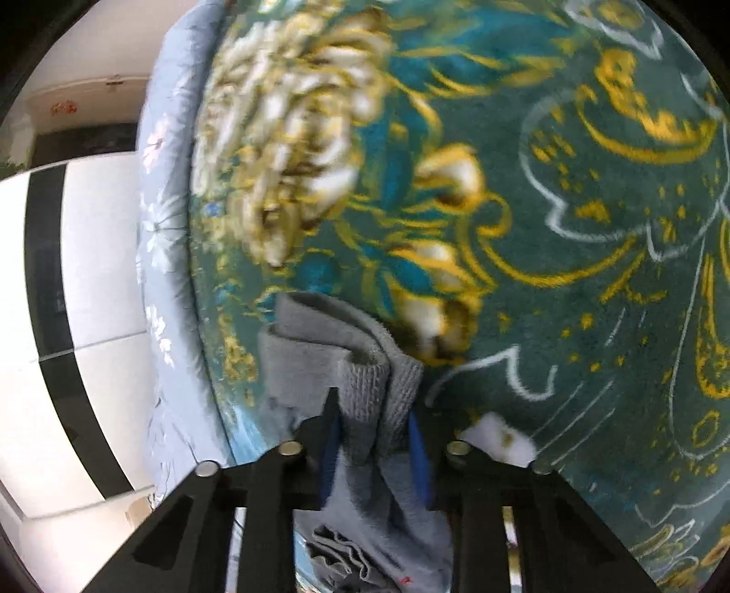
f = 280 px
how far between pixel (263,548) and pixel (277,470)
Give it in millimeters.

~23 mm

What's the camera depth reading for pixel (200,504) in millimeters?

~47 mm

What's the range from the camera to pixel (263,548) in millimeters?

~40 mm

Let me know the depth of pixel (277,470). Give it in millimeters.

~62 mm

